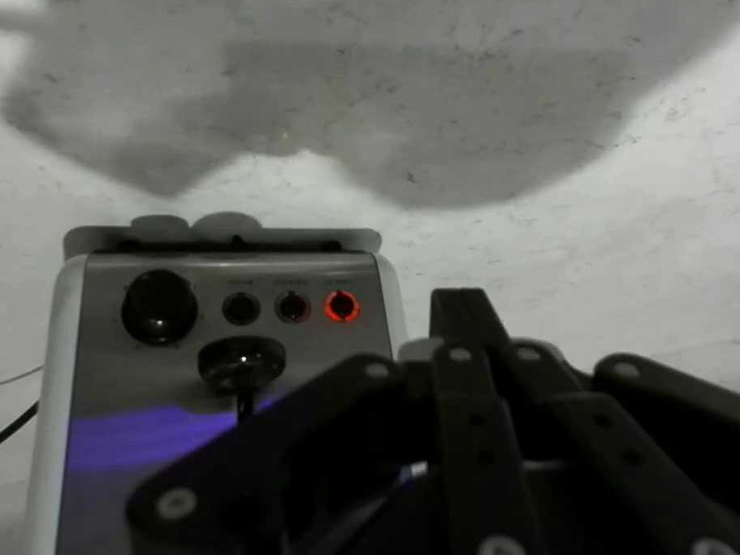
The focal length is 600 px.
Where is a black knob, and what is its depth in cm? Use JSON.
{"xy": [161, 308], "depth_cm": 23.8}
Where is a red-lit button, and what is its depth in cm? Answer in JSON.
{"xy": [341, 304], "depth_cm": 27.8}
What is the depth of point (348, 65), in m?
0.21
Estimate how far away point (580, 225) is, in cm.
33.2
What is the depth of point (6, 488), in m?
0.71
